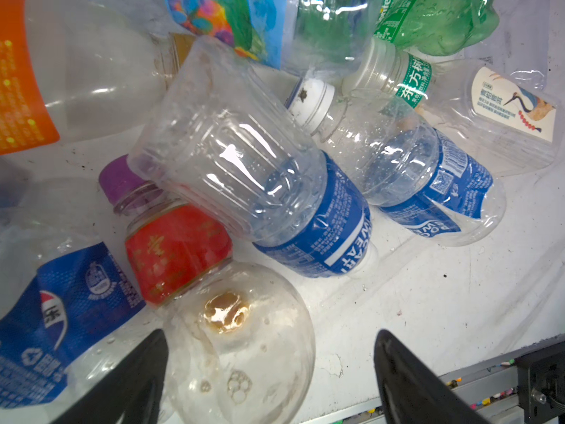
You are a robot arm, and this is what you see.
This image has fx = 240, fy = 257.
how far between the red label at 179,253 and the spot at pixel 117,143
Report lengths in cm.
8.5
Which has the lower depth value, the red label at 179,253 or the spot at pixel 506,38?
red label at 179,253
How far do you reckon the spot at pixel 454,35 is from the spot at pixel 339,157? Report lengths in cm.
12.8
